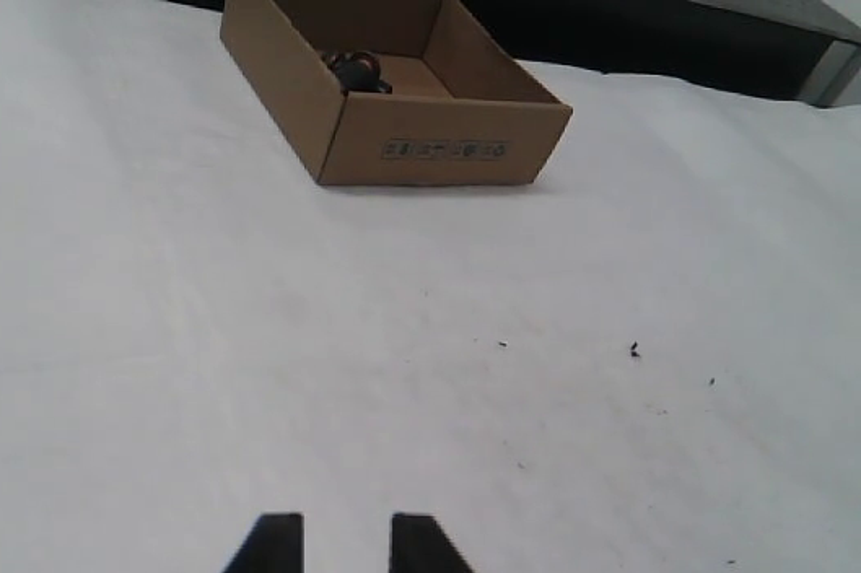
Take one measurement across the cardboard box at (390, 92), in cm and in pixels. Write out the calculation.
True size ≈ 16.8 cm
Endpoints: (256, 92), (549, 92)
Size in pixels = 549 - 256 = 293 px
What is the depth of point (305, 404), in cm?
29.9
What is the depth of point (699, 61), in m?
0.761
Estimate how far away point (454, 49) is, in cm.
52.6
